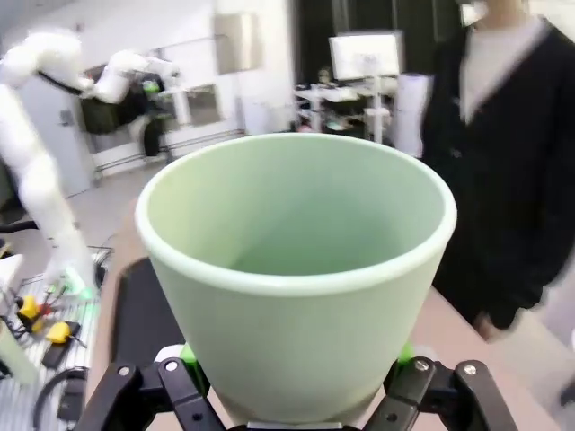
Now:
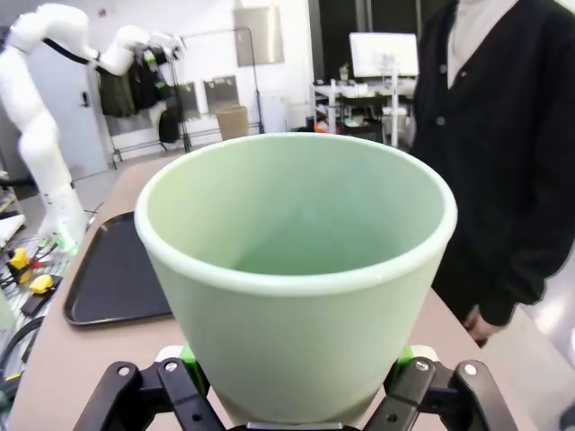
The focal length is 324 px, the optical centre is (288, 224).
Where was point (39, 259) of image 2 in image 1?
[49, 305]
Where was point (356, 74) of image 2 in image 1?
[337, 77]
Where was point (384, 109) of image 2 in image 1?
[367, 109]
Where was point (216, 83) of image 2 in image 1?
[197, 92]
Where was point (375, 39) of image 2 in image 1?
[355, 42]
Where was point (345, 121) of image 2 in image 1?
[329, 125]
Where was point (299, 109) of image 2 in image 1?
[280, 113]
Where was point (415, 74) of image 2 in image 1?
[395, 73]
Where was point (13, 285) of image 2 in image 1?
[26, 334]
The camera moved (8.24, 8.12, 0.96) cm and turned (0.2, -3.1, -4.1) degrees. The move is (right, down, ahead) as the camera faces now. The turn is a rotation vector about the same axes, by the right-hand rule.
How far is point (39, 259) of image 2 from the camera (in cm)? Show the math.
Same point in image 1: (49, 305)
Lens distortion: too large to triangulate
Estimated depth ≈ 74.9 cm
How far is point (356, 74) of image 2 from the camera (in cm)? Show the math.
Same point in image 1: (337, 77)
Lens distortion: too large to triangulate
Estimated depth ≈ 278.0 cm
